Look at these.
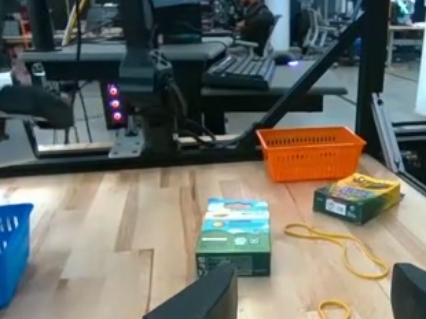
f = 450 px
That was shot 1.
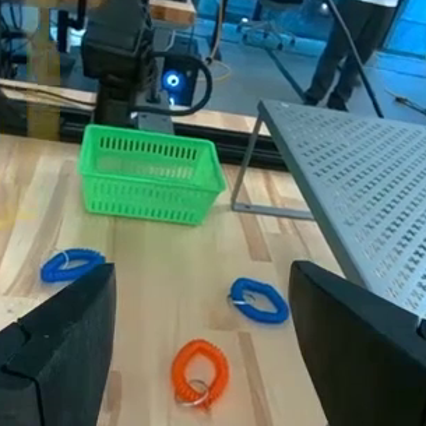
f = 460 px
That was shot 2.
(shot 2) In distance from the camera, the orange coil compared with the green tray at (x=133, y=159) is closer.
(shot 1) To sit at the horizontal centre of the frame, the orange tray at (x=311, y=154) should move left.
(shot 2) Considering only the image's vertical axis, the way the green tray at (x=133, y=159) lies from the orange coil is up.
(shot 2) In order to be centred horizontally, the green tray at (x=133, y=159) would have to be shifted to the right.
